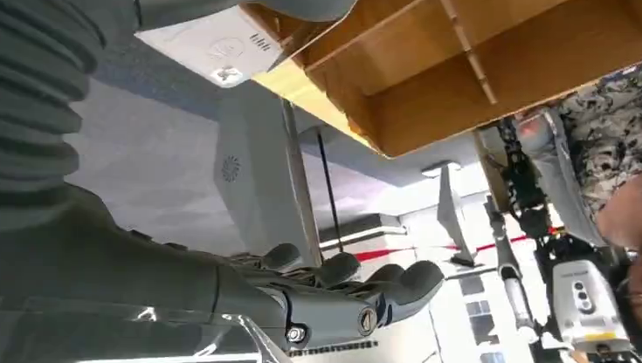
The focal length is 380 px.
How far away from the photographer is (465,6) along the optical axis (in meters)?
0.27

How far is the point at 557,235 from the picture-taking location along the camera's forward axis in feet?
5.96

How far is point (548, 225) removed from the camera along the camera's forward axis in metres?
1.72

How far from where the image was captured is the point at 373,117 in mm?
334

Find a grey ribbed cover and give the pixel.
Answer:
(20, 104)

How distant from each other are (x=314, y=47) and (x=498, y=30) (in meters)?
0.15

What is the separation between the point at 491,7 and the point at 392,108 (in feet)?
0.34

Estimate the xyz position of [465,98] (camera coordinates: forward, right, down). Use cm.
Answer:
(29.3, 11.3, -6.5)

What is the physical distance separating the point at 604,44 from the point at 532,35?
0.05m

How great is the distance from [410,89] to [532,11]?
0.10m

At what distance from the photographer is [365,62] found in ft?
1.00

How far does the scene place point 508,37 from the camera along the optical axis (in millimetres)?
284

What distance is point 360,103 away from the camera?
32.3cm

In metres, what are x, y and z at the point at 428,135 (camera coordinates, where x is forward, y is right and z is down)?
(0.305, 0.087, -0.037)

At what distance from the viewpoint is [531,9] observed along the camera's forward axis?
10.66 inches
